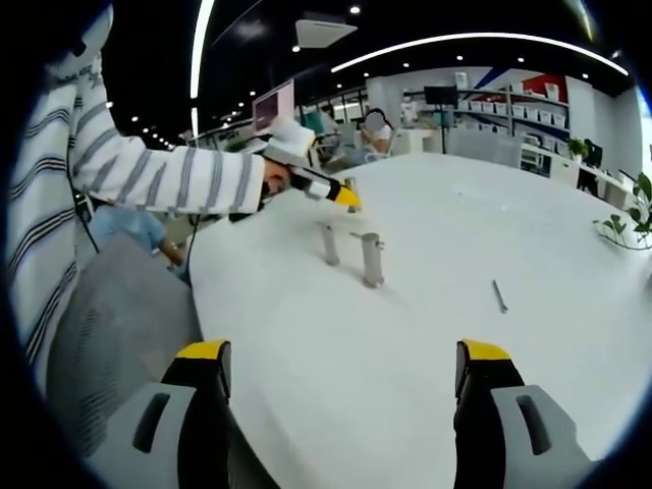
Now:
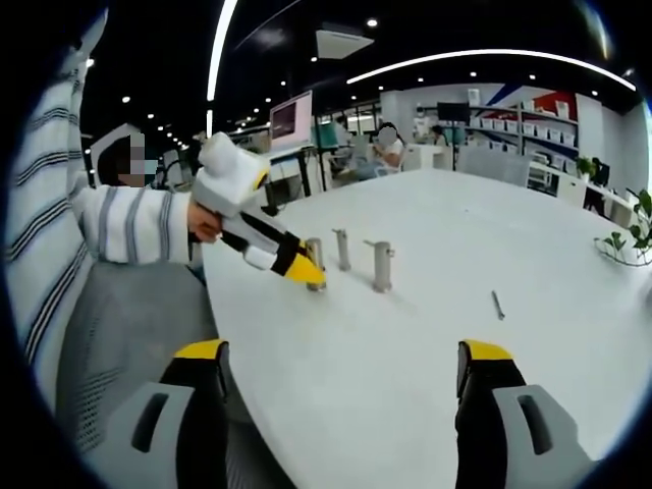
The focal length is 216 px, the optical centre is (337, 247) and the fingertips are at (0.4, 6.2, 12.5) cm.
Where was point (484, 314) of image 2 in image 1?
[484, 307]
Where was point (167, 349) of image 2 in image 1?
[159, 355]
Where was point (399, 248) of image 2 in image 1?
[389, 239]
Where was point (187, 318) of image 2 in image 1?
[174, 323]
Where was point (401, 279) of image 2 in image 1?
[393, 272]
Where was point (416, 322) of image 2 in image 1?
[411, 319]
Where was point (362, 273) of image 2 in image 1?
[351, 267]
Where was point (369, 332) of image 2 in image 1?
[361, 332]
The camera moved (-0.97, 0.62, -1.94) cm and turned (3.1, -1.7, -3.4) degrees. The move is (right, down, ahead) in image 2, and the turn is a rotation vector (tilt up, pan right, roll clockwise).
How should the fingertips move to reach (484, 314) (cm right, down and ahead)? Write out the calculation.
Match in image 1: (484, 307)
Lens distortion: too large to triangulate
Estimated depth ≈ 20.1 cm
Right of the camera ≈ 17.2 cm
Down from the camera ≈ 7.8 cm
From the fingertips = (right, down, depth) - fingertips = (17.2, 7.8, 20.1) - (0.4, 6.2, 12.5) = (16.8, 1.6, 7.6) cm
Between the fingers? no
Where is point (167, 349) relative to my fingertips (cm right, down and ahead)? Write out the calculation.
Match in image 1: (159, 355)
Lens distortion: too large to triangulate
Estimated depth ≈ 17.1 cm
Right of the camera ≈ -19.9 cm
Down from the camera ≈ 11.9 cm
From the fingertips = (right, down, depth) - fingertips = (-19.9, 11.9, 17.1) - (0.4, 6.2, 12.5) = (-20.3, 5.7, 4.6) cm
Between the fingers? no
